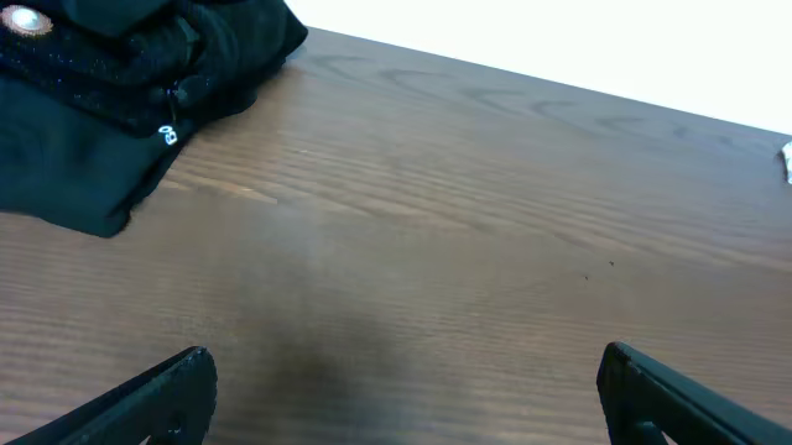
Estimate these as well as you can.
fingers to the garment near (87,158) forward along the tool axis: 178 mm
the garment near (87,158) offset from gripper (L/R): 201 mm to the left
